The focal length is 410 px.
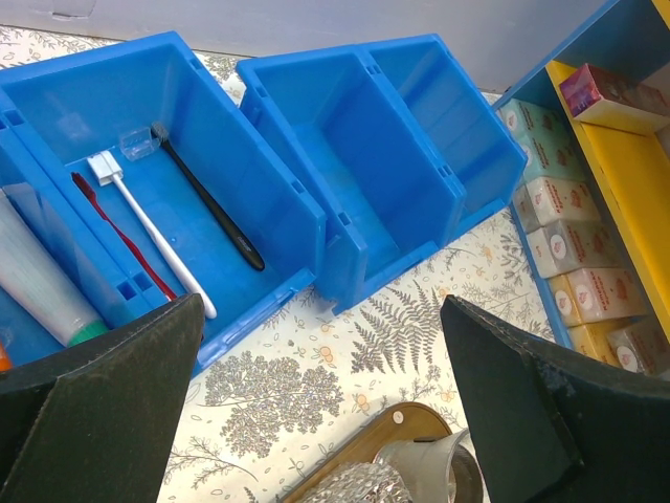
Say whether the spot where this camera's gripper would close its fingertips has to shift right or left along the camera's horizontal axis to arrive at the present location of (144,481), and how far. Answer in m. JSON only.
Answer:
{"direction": "left", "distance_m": 0.045}

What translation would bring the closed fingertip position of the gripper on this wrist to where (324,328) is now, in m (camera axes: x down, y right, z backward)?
(0.057, -0.001, -0.271)

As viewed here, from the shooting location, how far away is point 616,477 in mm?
64

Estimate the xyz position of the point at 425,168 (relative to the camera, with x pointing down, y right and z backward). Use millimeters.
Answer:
(-91, 103, -428)

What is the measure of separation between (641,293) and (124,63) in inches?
26.92

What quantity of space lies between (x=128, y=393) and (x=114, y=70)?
303 millimetres

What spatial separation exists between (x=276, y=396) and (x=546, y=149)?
539mm

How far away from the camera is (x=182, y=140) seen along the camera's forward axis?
0.41 metres

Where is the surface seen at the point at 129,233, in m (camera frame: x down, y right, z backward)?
(-0.020, -0.178, -0.368)

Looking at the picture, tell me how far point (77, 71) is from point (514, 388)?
13.39 inches

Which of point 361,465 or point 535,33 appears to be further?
point 535,33

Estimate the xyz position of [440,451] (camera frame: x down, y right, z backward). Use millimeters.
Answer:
(136, 79, -283)

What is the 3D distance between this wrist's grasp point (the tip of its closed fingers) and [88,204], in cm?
19.1

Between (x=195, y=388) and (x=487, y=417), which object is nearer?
(x=487, y=417)

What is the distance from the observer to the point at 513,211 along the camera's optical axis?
2.057 feet

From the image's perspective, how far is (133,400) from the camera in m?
0.10

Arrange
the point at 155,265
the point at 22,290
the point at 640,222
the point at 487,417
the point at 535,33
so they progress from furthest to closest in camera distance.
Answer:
the point at 535,33 → the point at 640,222 → the point at 155,265 → the point at 22,290 → the point at 487,417

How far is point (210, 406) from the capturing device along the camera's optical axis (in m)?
0.35

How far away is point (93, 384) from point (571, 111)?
24.20 inches

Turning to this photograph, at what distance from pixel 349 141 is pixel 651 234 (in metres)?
0.39

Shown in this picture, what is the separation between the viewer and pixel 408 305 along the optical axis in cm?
48.0

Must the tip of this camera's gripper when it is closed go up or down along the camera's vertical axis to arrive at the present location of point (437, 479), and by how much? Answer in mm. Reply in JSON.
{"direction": "down", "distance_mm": 130}

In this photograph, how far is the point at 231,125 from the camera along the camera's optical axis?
0.34 meters

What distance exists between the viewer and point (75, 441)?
0.246ft

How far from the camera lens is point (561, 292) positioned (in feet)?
1.86

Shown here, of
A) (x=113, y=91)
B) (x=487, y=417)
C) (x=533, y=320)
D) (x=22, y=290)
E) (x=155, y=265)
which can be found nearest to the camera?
(x=487, y=417)
